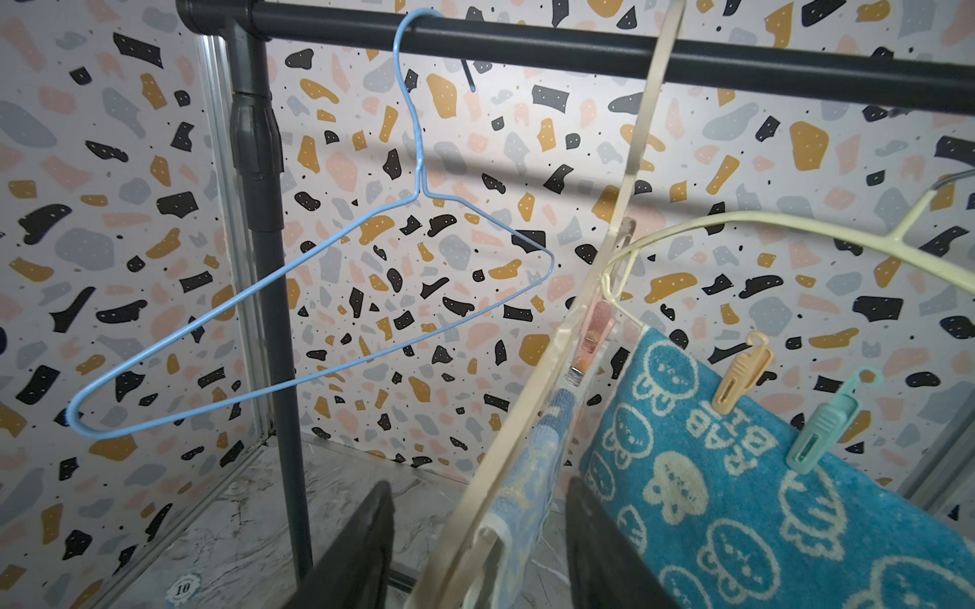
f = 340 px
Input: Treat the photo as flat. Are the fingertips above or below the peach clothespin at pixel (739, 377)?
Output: below
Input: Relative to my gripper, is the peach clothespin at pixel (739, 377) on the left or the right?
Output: right
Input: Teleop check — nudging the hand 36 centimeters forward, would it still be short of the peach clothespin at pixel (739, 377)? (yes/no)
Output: no
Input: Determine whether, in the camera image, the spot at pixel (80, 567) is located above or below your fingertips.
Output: below
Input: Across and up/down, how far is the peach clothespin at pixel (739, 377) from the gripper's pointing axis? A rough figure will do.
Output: right: 19 centimeters, down: 7 centimeters
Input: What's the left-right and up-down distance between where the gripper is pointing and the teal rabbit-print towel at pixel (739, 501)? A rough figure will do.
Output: right: 19 centimeters, down: 15 centimeters
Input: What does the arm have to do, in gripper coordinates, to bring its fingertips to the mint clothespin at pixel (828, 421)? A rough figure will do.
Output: right: 21 centimeters, down: 7 centimeters, forward: 10 centimeters
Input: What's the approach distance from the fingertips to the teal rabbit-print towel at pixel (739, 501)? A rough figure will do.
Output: 11 centimeters
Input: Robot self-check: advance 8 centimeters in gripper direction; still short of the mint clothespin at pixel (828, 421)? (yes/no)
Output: yes
